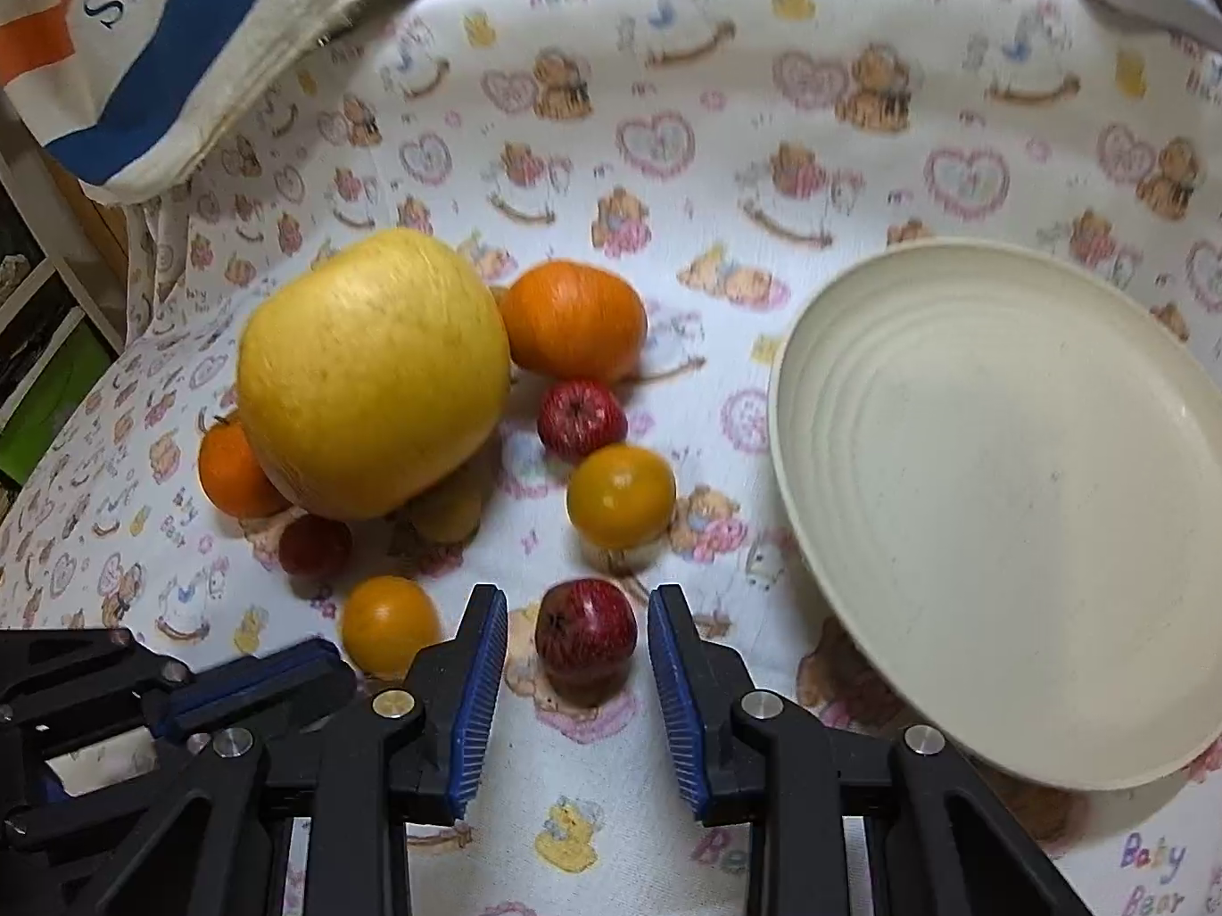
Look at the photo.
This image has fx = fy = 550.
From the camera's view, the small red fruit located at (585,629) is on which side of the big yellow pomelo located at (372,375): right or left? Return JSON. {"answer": "right"}
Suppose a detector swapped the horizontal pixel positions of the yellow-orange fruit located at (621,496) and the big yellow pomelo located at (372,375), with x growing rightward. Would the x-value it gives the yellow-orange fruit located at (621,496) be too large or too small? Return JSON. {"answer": "too small"}
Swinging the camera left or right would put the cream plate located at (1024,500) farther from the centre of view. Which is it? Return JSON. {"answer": "left"}
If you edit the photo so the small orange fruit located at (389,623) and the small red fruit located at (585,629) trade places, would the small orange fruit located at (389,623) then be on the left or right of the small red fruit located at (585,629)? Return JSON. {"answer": "right"}
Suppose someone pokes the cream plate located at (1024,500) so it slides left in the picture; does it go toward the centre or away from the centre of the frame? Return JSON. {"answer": "toward the centre"}
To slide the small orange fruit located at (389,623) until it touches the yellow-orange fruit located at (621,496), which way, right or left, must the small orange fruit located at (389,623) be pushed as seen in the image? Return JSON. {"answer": "right"}
